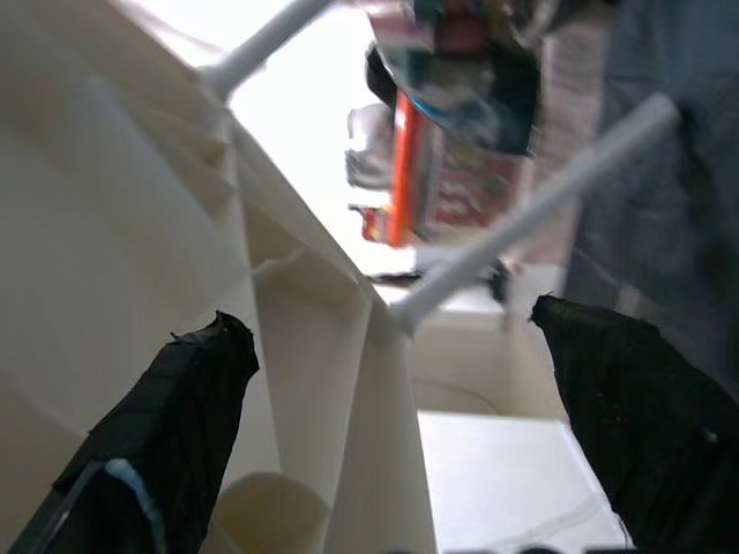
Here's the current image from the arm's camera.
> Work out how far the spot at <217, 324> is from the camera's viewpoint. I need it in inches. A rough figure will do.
Looks like 4 in.
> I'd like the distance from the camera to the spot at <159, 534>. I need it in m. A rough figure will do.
I'd estimate 0.07 m.
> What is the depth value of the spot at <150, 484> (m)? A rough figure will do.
About 0.06 m.
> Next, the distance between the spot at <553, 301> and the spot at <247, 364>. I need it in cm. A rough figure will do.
About 7 cm.
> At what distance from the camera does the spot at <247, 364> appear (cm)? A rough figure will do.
That's 10 cm.
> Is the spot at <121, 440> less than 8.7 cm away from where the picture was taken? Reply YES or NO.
YES
